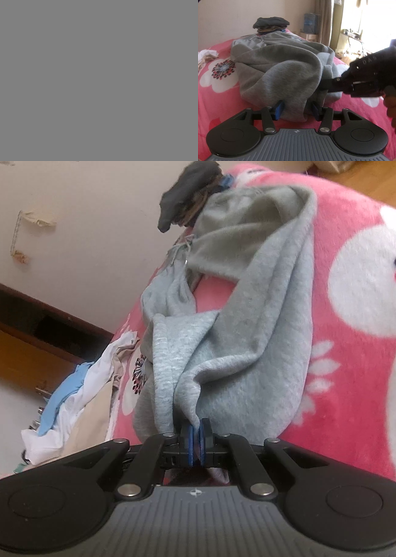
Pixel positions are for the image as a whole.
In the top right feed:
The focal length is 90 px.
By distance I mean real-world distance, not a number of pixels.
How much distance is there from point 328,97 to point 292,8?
1717 mm

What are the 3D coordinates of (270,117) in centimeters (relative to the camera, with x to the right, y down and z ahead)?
(-2.6, 3.4, 8.0)

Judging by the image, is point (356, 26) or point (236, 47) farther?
point (356, 26)

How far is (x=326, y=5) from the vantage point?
3.613ft

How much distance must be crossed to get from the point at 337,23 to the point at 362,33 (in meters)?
0.523

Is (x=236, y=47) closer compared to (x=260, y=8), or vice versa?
(x=236, y=47)

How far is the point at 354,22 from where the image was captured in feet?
4.681

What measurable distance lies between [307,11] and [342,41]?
3.000ft

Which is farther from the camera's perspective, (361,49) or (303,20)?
(361,49)

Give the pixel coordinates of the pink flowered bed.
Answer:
(216,101)

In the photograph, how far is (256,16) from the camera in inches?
44.16

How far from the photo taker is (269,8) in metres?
1.124

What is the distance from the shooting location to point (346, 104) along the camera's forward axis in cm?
18.9

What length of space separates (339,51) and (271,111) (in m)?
2.021

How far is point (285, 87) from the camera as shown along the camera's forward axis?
0.454ft

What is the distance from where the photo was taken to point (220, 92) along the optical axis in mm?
187

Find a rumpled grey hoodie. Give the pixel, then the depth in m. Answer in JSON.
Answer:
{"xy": [278, 69], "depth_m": 0.139}

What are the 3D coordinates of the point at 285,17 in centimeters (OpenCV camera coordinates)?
(-21.3, -113.0, 133.5)

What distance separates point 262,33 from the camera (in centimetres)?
63.4
